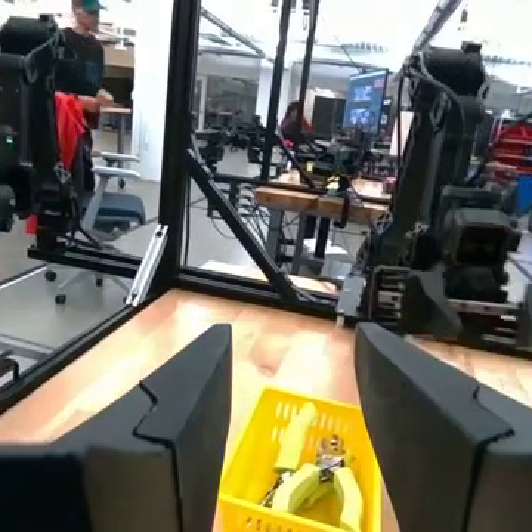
Q1. How much do the fingers need to go left or right to get in line with the yellow tray located at column 247, row 482 in centimetres? Return JSON. Use signs: + is right.
A1. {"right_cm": -1.6}

Q2. Give the along-axis distance from the fingertip plane to the yellow tray located at column 247, row 482. [centimetres] Return JSON.
A2. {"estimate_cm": 19.7}

Q3. Does pointing the jaws straight at the yellow tray located at column 247, row 482 require an upward or a downward shift in the gripper camera image? Return JSON.
A3. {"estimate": "down"}

